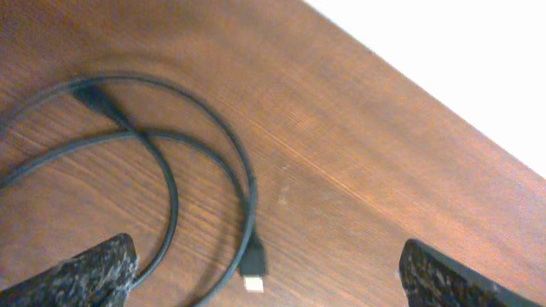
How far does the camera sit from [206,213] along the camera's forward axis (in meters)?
0.20

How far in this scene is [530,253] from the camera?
11.26 inches

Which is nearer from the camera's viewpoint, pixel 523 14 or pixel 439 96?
pixel 523 14

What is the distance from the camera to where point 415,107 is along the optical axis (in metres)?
0.27

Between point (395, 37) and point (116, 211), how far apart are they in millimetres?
279

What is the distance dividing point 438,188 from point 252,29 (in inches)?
8.91

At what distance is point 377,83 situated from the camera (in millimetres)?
262

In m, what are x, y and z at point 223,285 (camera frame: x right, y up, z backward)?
(-0.036, -0.095, -0.199)

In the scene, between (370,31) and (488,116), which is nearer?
(370,31)

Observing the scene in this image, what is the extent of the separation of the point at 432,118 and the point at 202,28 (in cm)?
23.1

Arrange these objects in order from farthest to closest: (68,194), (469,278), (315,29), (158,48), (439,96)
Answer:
(439,96), (315,29), (158,48), (68,194), (469,278)

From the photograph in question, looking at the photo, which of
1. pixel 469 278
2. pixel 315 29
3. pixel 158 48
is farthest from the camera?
pixel 315 29

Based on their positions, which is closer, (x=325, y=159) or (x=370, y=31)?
(x=325, y=159)

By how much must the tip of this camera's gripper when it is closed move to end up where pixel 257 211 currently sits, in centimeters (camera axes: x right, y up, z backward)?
(-1.2, -1.1, -12.1)

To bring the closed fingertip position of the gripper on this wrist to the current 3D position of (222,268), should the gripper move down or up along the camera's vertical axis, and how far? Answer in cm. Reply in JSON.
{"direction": "down", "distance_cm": 5.0}

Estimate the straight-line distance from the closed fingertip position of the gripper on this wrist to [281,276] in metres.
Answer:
0.13

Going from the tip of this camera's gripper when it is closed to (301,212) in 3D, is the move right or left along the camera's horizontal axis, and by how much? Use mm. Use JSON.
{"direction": "right", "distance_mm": 24}

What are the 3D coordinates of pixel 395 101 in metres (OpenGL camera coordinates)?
(0.117, 0.050, -0.265)

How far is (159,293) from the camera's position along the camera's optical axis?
0.19 m

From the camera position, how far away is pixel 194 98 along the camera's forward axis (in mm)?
213

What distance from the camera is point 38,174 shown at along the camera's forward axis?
180 millimetres

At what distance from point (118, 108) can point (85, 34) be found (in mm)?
60

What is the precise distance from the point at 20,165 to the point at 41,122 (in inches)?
1.19

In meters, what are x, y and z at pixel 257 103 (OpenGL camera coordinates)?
(-0.013, 0.041, -0.228)

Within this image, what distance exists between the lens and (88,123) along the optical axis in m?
0.19

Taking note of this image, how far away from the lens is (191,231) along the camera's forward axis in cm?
20.1

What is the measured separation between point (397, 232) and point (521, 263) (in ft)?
0.50
